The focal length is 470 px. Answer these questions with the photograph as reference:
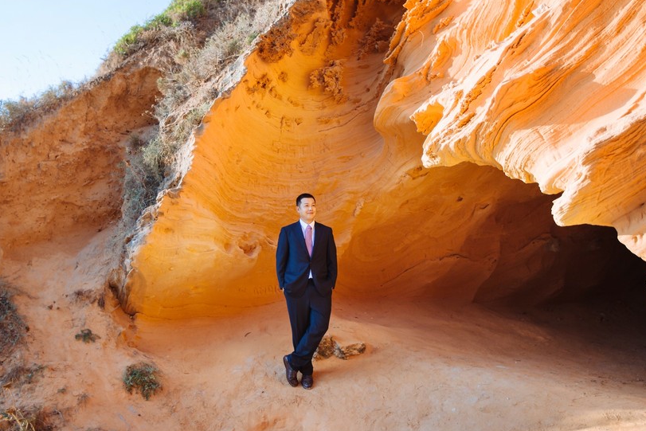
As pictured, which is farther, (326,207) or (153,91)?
(153,91)

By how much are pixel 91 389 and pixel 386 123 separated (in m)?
3.92

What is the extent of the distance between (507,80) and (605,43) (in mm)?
711

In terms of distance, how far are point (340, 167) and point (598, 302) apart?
17.8 feet

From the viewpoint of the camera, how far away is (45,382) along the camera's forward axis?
3908 mm

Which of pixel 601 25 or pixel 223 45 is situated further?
pixel 223 45

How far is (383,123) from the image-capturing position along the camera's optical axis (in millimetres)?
5346

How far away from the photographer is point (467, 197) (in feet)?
19.9

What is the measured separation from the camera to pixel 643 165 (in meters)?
3.25

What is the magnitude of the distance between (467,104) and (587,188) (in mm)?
1361

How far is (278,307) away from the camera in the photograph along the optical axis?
18.1 feet

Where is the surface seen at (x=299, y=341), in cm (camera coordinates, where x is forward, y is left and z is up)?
(419, 21, -112)

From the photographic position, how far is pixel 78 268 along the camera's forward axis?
209 inches

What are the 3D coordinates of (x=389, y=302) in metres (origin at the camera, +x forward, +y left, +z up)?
(6.37, -0.89, -1.16)

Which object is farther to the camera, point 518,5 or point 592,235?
point 592,235

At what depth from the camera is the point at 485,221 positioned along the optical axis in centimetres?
649

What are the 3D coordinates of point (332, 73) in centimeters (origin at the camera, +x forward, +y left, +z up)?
(591, -11, 176)

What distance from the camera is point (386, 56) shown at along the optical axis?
227 inches

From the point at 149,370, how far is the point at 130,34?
218 inches

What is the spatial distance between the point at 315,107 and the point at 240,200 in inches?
59.8

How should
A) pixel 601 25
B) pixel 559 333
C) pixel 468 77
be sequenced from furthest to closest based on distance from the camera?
1. pixel 559 333
2. pixel 468 77
3. pixel 601 25

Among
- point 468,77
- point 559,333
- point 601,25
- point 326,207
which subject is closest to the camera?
point 601,25

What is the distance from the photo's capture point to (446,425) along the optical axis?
3552mm
